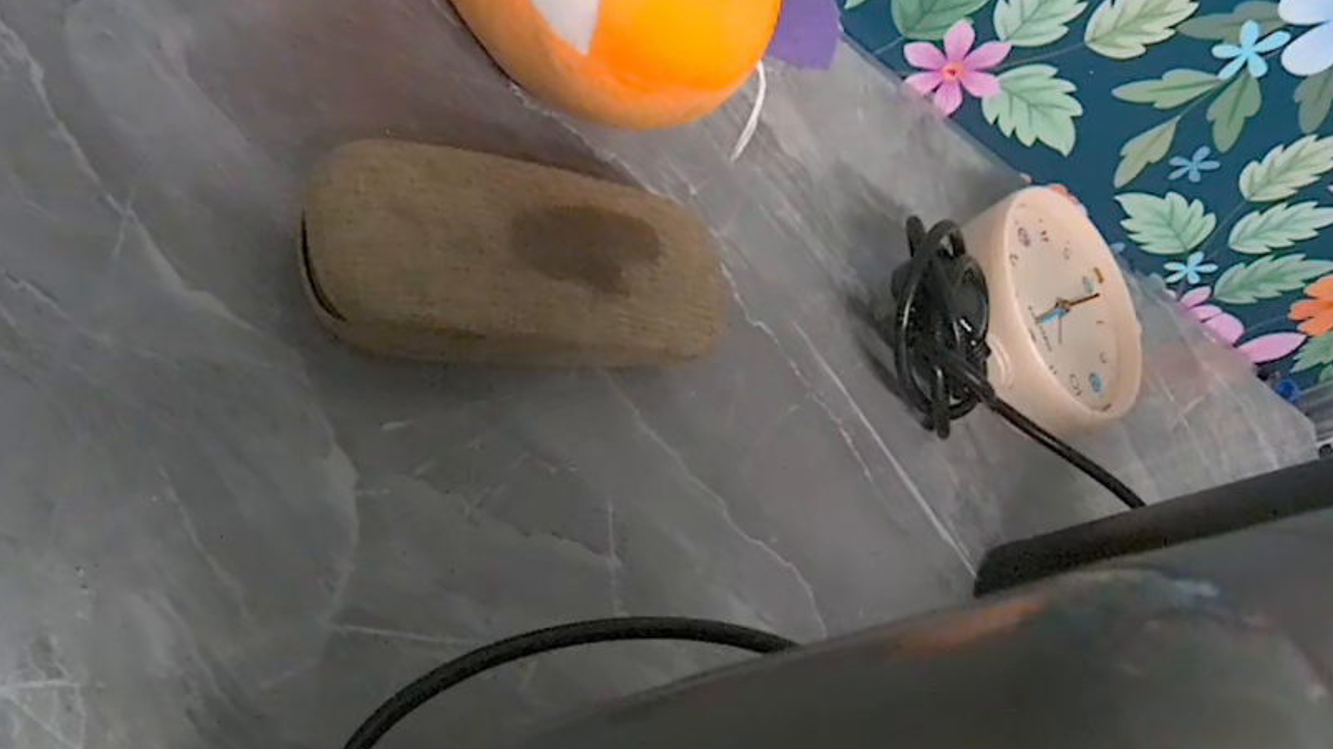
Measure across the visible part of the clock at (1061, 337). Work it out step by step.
True span ≈ 13.1 cm
Edges: (1034, 185), (1078, 430)
Span in pixels = √((1078 - 1034)² + (430 - 185)²) = 249 px
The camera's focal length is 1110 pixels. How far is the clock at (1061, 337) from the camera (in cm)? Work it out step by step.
Distance = focal length × true span / span in pixels = 1110 × 13.1 / 249 = 58.4 cm
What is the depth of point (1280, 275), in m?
0.785
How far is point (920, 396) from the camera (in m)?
0.511
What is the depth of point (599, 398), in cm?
41.0
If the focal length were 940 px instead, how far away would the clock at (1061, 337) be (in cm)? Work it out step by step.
Distance = focal length × true span / span in pixels = 940 × 13.1 / 249 = 49.5 cm
